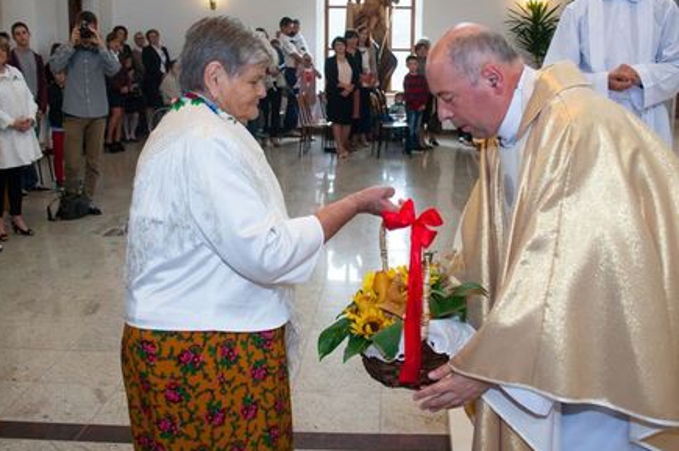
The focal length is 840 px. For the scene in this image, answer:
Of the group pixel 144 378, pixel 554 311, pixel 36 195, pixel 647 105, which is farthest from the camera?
pixel 36 195

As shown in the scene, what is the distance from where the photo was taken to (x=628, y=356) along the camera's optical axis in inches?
65.0

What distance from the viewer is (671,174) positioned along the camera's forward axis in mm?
1755

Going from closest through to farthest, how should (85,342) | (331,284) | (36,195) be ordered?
(85,342), (331,284), (36,195)

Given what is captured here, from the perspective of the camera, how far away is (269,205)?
207 centimetres

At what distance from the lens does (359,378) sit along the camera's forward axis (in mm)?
4255

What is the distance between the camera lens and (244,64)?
83.1 inches

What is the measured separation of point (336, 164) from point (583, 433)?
9.84 meters

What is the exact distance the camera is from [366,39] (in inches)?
554

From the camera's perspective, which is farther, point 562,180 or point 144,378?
point 144,378

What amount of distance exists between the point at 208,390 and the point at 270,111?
1209 cm

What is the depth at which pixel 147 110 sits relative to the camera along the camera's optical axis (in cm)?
1414

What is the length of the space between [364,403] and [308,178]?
6511 mm

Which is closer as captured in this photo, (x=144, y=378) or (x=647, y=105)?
(x=144, y=378)

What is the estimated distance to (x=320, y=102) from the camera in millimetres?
14568

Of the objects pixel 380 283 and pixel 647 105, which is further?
pixel 647 105

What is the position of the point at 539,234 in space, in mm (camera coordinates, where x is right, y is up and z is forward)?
(406, -19, 1688)

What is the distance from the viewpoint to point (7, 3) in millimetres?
12335

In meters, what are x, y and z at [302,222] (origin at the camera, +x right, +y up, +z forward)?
(-0.09, 0.01, 2.09)

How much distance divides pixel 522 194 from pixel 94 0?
1479 centimetres

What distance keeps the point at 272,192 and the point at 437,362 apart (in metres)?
0.59

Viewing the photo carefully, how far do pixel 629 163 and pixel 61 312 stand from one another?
171 inches

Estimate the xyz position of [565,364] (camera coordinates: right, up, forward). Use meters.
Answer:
(0.45, -0.27, 1.64)
